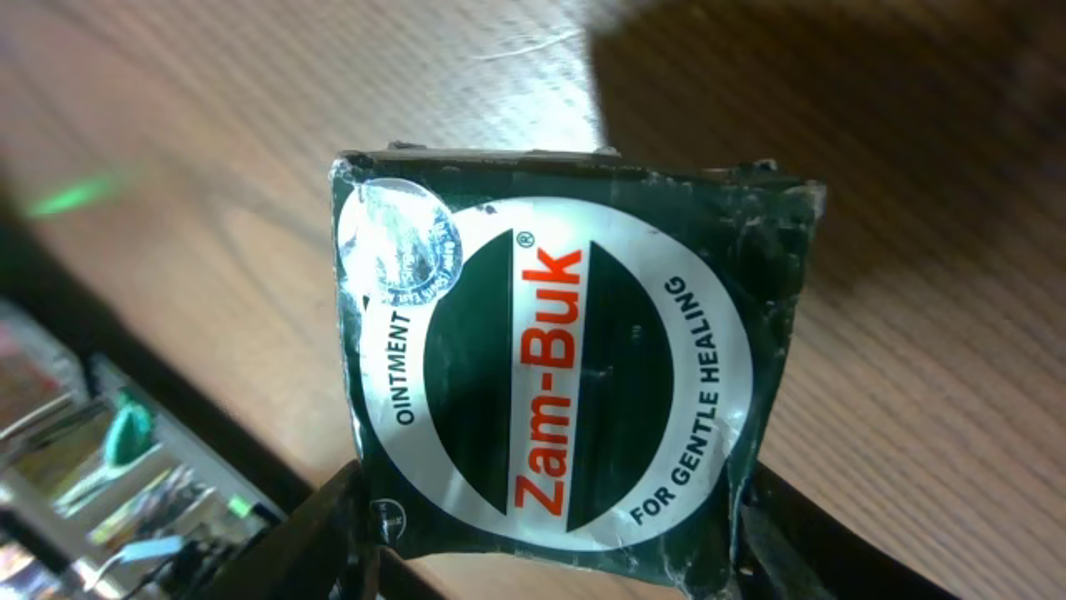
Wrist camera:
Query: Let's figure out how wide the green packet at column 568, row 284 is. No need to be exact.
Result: roughly 0.06 m
